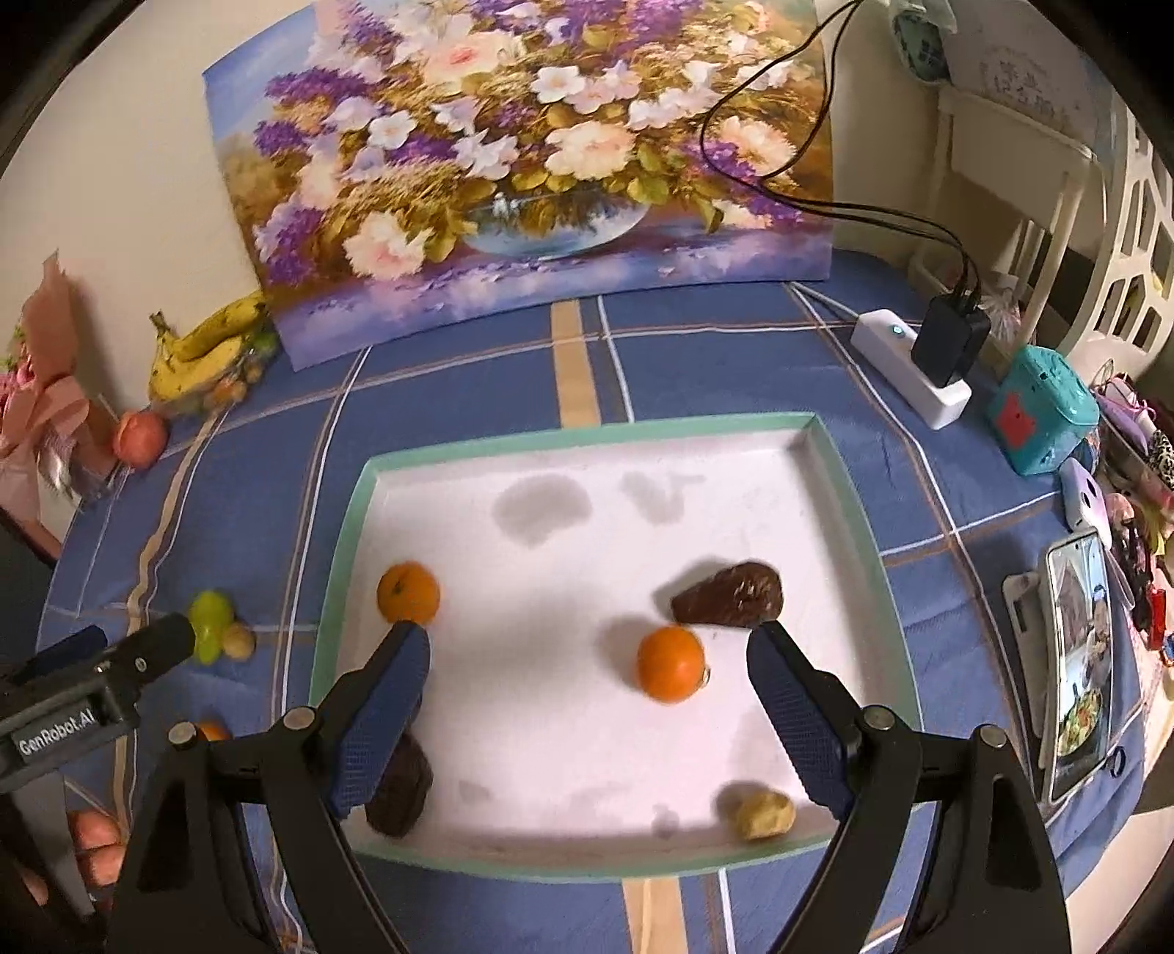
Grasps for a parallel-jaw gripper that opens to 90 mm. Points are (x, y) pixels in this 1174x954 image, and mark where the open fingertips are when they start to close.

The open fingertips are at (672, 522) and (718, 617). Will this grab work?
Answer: No

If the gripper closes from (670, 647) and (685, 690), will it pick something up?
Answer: No

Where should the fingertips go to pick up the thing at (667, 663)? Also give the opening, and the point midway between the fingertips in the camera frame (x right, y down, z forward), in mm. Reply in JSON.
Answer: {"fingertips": [[614, 657], [728, 687]], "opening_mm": 55, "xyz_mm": [40, 78, 194]}

